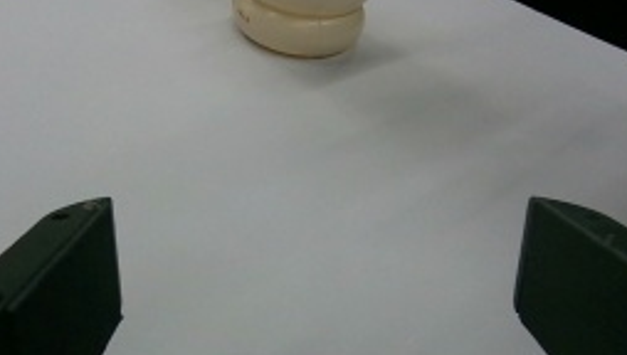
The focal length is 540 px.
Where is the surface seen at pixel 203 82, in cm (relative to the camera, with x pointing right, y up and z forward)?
(-7.4, 6.3, 35.3)

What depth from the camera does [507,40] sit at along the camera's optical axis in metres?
0.497

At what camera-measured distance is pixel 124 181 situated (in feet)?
0.885

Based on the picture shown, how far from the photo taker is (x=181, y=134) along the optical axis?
1.007 ft

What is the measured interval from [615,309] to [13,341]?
8.3cm

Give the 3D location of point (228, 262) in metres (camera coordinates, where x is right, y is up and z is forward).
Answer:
(-0.039, -0.039, 0.243)

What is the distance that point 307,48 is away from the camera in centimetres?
38.7

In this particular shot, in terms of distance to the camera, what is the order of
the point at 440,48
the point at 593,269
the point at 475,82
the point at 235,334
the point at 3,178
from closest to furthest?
the point at 593,269
the point at 235,334
the point at 3,178
the point at 475,82
the point at 440,48

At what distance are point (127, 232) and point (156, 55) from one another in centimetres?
16.7

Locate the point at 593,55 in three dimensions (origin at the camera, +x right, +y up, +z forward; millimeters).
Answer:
(252, 110, 503)

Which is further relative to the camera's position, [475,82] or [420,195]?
[475,82]

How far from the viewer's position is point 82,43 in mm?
362

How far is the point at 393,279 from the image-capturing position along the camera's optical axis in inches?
10.09

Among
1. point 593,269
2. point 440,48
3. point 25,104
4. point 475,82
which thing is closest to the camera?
point 593,269

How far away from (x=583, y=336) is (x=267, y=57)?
0.333 m

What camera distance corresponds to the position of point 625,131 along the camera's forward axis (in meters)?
0.408

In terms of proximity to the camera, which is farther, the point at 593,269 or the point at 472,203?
the point at 472,203

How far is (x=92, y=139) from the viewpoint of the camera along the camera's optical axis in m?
0.289

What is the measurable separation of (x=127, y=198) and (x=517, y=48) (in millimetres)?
376

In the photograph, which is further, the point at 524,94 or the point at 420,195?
the point at 524,94

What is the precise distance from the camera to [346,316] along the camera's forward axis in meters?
0.235

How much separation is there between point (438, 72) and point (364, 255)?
21.2 cm

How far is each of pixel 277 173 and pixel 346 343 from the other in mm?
108
